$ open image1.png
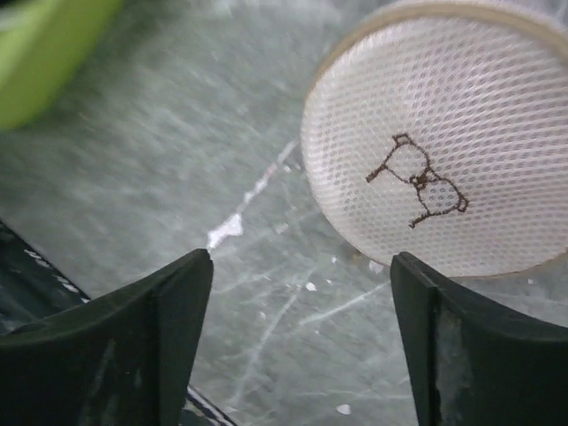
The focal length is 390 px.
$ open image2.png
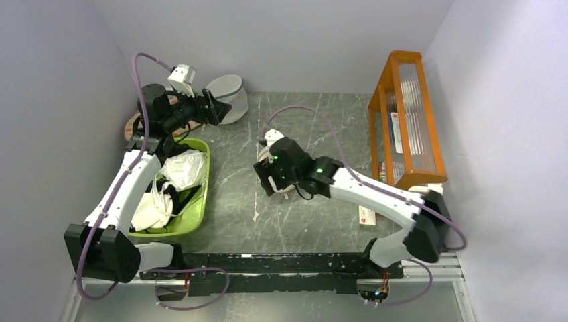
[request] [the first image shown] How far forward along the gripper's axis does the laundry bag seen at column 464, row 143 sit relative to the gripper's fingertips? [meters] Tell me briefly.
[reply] 0.065 metres in the pointing direction.
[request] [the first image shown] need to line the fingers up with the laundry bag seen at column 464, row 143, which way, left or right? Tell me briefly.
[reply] My answer: right.
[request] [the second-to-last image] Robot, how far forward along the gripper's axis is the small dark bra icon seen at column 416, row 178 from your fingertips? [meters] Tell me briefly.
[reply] Something like 0.066 metres.
